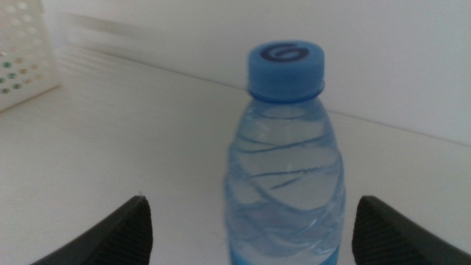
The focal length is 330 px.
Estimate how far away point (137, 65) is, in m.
0.552
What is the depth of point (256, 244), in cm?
25.1
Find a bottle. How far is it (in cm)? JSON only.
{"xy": [285, 190], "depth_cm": 29.6}
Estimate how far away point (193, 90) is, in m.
0.467
